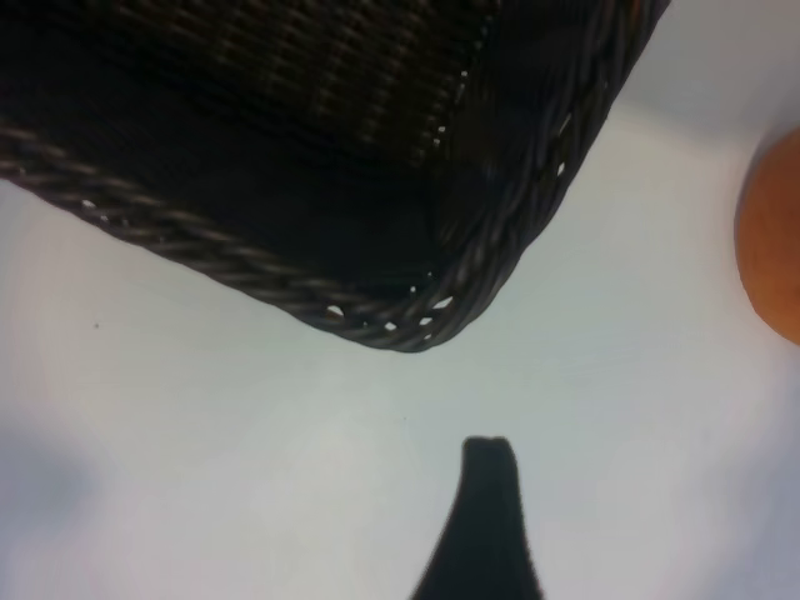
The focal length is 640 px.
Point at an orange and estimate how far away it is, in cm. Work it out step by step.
Pixel: (773, 244)
Edges: (766, 136), (766, 323)
Span in pixels = 323 - 136 = 187 px
Actual span ~ 6.4 cm
Depth = focal length * actual span / span in pixels = 640 * 6.4 / 187 = 21.9 cm
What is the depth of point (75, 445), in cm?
23.7
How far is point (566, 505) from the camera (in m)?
0.231
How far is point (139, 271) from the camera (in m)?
0.233
